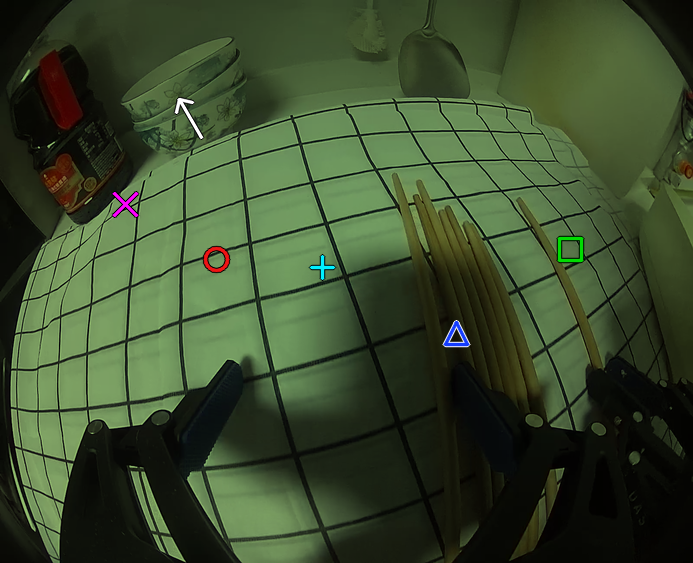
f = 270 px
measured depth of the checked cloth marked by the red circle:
145 millimetres
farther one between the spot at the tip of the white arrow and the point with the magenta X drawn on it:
the point with the magenta X drawn on it
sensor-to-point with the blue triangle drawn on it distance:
121 millimetres
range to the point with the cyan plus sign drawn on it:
142 millimetres
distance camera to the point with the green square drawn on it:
149 millimetres
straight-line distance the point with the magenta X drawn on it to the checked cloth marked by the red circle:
129 millimetres
